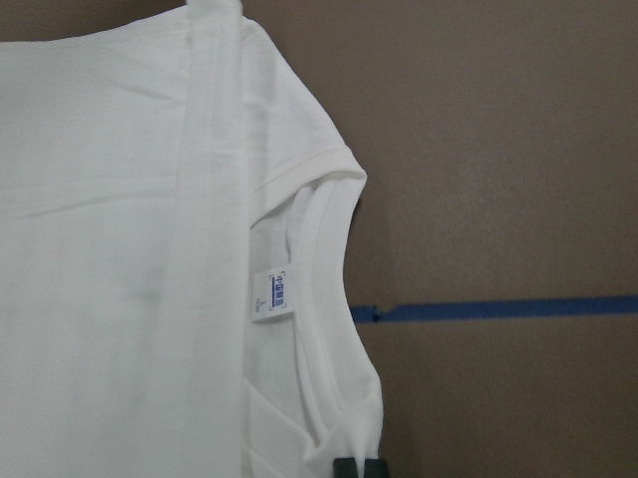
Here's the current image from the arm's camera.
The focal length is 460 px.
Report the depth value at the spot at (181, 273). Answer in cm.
25.8
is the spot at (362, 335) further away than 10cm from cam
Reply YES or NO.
YES.
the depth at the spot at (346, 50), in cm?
35.7
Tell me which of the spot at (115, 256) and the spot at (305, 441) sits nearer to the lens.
spot at (305, 441)
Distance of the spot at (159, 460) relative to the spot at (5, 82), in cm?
32.9
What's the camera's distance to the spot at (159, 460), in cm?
21.5
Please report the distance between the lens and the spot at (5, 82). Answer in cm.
36.9
